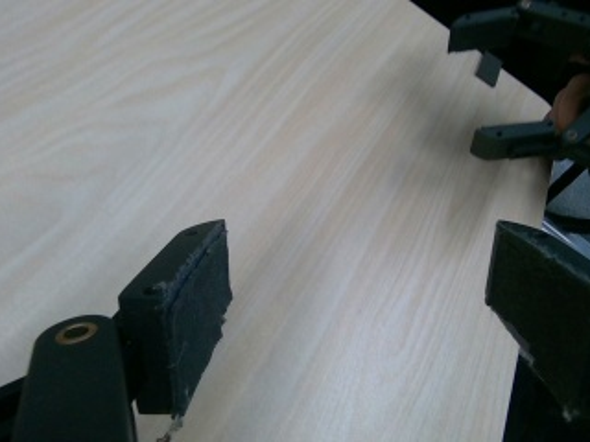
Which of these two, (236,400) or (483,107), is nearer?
(236,400)

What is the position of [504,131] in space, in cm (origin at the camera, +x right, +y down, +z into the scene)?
(11.3, -4.8, 20.8)

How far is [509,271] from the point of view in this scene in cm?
8.7

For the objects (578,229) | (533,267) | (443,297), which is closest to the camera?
(533,267)

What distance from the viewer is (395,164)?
0.262 m

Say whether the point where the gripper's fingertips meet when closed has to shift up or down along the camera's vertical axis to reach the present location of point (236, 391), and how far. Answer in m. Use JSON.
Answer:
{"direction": "down", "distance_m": 0.062}

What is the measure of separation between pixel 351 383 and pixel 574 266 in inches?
5.24

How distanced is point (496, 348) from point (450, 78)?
23.0cm

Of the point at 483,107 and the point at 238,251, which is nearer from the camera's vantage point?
the point at 238,251

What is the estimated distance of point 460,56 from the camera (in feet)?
1.172

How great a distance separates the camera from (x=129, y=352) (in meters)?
0.069

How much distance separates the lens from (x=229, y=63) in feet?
0.849

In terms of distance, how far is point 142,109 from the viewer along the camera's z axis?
220 mm

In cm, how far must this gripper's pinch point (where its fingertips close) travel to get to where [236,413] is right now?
9.5

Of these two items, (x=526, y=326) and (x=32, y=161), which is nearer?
(x=526, y=326)

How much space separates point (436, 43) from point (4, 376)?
1.237ft

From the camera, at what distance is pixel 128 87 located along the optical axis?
0.736 ft

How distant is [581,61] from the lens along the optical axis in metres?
0.238

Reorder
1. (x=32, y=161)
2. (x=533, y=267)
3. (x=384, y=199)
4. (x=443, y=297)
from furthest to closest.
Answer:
(x=384, y=199) > (x=443, y=297) > (x=32, y=161) > (x=533, y=267)

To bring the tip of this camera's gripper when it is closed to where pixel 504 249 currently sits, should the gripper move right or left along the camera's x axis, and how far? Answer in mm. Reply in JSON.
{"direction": "right", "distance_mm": 30}

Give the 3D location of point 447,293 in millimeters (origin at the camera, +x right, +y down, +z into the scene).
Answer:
(87, 42, 224)

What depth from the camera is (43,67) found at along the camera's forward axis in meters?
0.214

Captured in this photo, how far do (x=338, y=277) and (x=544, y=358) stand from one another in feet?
0.442

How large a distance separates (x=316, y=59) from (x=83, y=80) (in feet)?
0.495

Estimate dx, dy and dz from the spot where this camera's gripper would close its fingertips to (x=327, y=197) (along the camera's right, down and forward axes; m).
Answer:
(0.001, -0.021, 0.117)

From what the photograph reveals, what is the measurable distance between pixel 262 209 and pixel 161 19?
0.481 feet

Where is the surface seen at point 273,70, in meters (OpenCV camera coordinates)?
(-0.014, -0.100, 0.269)
